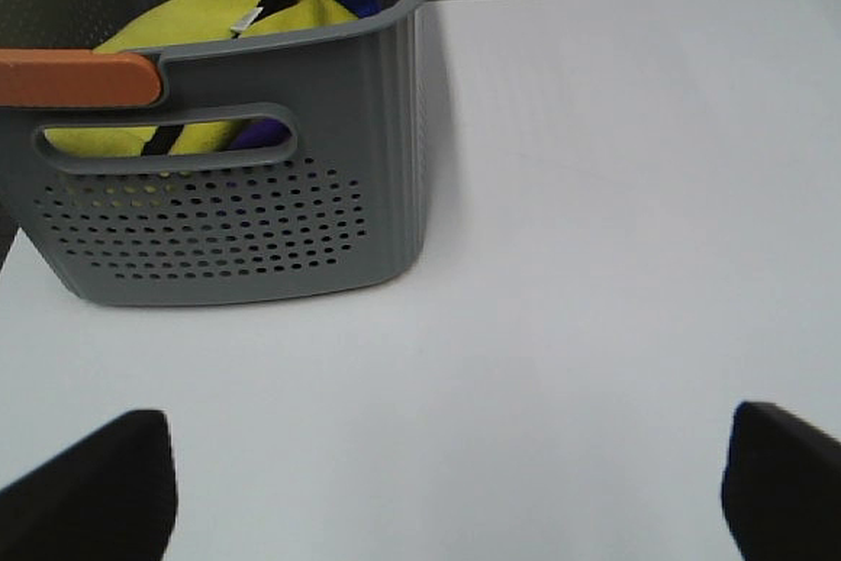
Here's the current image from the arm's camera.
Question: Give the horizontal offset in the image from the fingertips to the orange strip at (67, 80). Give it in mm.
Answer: 146 mm to the left

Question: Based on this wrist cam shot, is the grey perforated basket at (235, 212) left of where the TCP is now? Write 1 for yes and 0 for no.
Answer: 1

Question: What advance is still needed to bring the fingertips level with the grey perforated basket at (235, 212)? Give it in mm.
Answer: Approximately 250 mm

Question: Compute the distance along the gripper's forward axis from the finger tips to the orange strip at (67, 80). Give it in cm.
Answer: Approximately 19.1 cm

